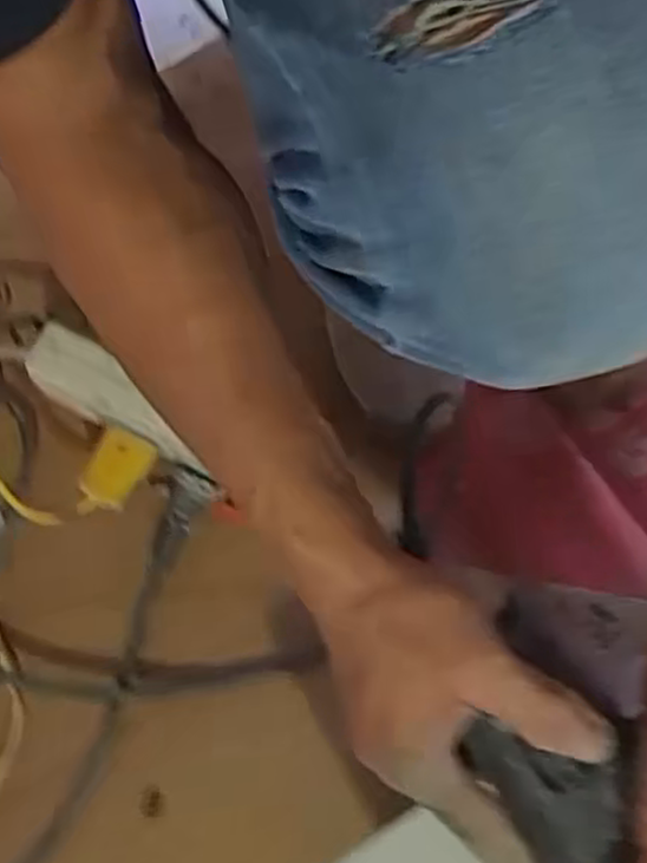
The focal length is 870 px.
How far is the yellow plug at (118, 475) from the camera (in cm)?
50.6
